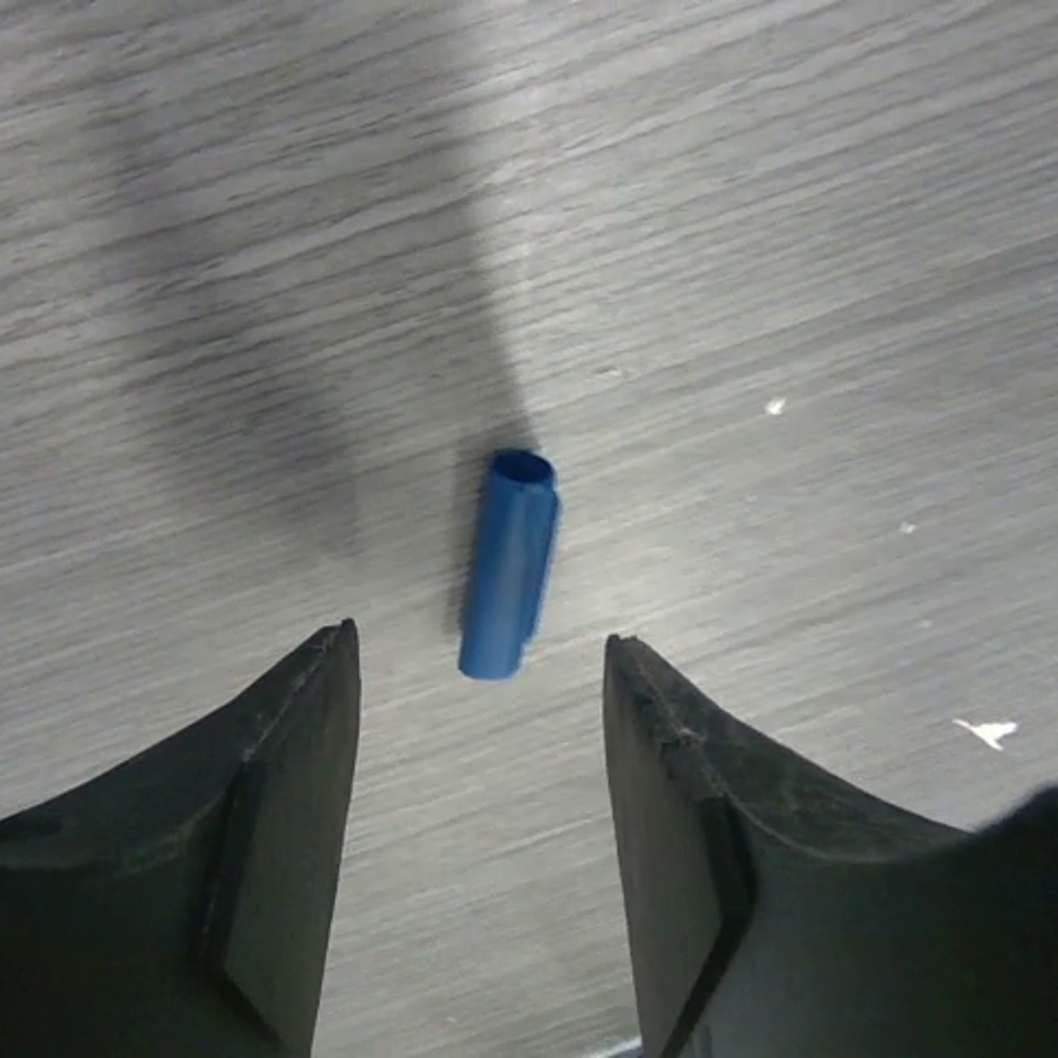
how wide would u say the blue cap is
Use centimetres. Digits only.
1.3

